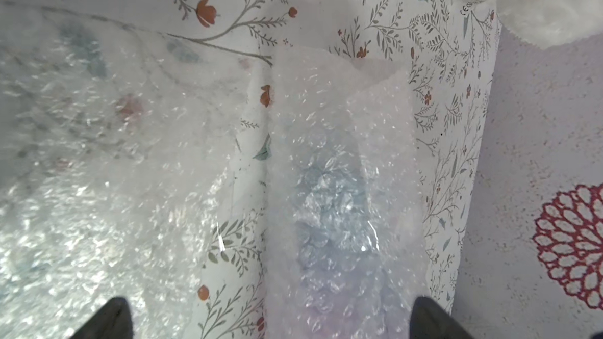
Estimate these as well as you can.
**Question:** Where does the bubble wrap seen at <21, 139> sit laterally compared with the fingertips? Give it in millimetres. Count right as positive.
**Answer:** -84

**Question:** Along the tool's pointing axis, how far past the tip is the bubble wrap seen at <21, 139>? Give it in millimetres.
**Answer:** 37

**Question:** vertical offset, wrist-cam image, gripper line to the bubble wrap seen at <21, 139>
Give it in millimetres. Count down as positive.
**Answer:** -32

